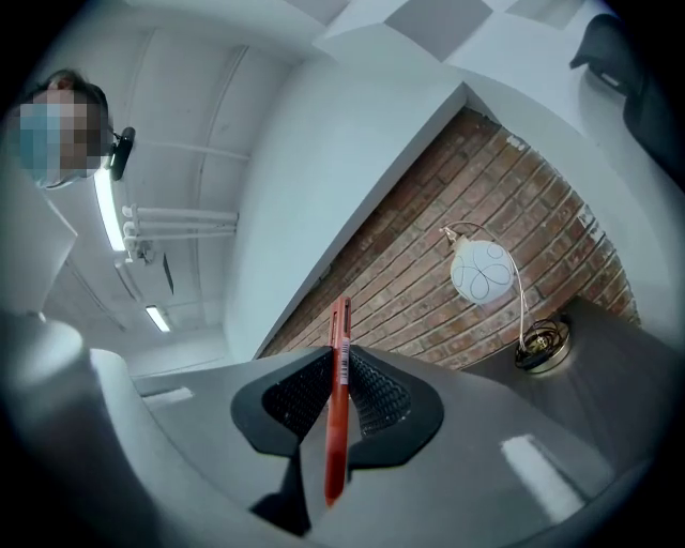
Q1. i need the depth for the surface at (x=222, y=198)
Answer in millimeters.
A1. I'd estimate 1538 millimeters.

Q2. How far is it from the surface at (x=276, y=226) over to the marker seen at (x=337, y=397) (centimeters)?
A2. They're about 101.4 centimeters apart.

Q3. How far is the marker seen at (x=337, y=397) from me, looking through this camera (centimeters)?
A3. Its depth is about 9.2 centimeters.

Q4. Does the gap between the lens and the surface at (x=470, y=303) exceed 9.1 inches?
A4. yes

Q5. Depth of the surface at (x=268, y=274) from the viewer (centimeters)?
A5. 107.0 centimeters.

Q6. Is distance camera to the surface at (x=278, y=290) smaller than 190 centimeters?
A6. yes

